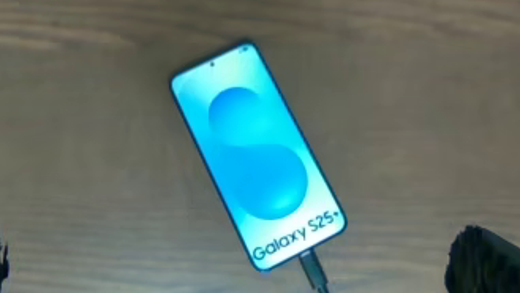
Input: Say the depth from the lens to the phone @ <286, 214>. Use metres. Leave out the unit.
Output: 0.367
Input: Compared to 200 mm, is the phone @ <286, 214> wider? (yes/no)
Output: no
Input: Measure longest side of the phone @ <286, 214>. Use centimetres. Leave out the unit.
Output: 15.7
